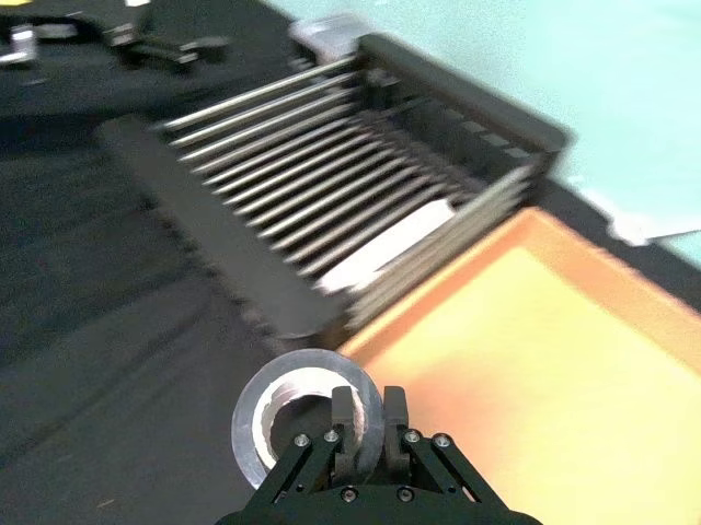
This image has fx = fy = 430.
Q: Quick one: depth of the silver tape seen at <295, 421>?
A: 25.6 cm.
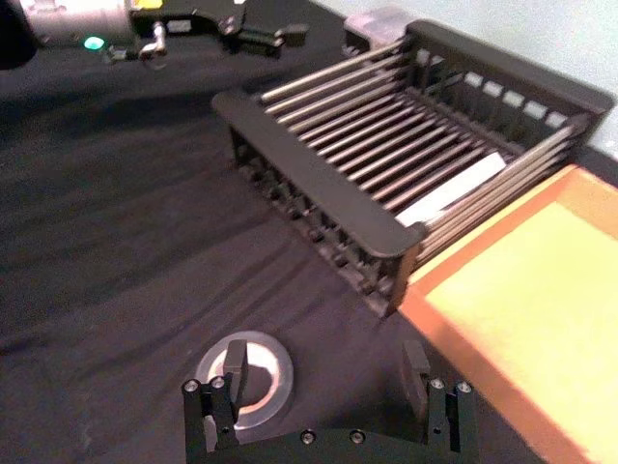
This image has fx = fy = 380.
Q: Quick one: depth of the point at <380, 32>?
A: 49.3 cm.
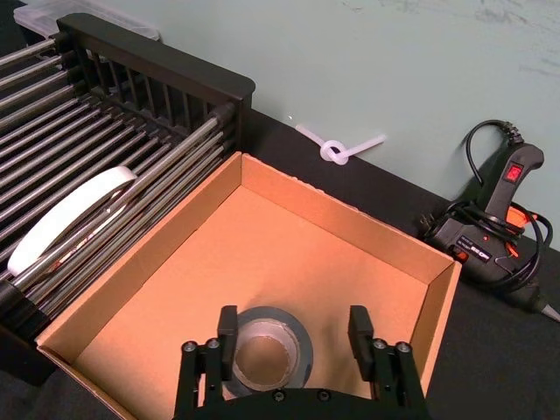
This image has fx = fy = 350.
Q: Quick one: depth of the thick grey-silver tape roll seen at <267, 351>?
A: 23.6 cm.
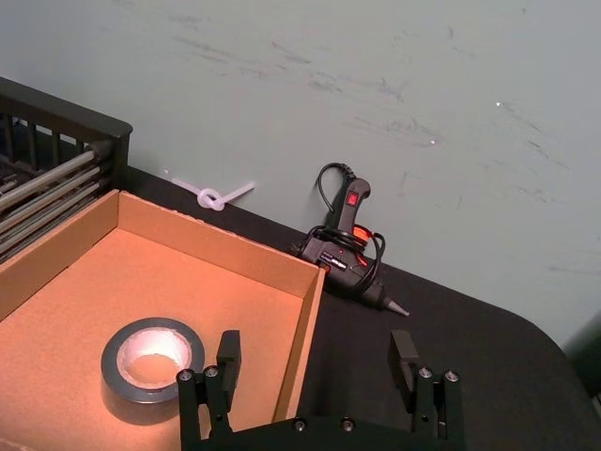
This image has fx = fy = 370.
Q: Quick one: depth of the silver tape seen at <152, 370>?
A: 24.4 cm.
